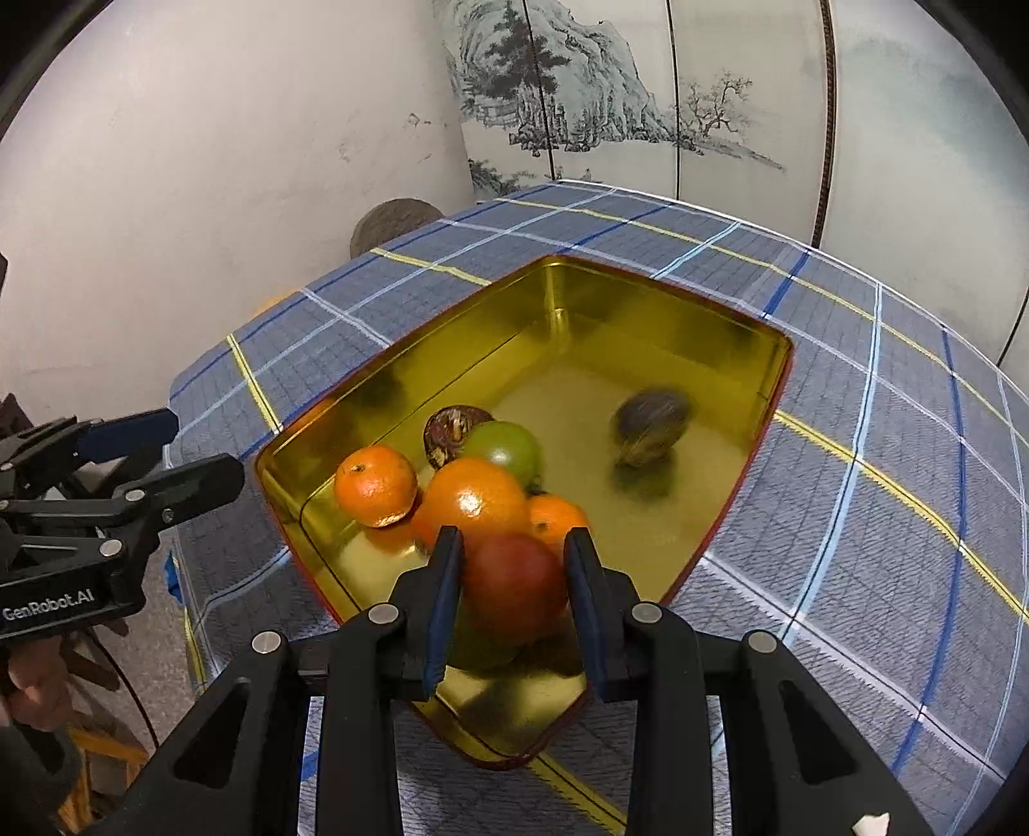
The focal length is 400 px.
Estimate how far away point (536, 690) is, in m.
0.13
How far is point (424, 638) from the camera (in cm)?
7.3
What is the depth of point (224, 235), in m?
1.04
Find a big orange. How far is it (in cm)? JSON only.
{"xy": [473, 494], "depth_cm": 13.0}
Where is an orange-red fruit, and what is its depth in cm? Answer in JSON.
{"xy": [377, 483], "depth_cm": 17.0}
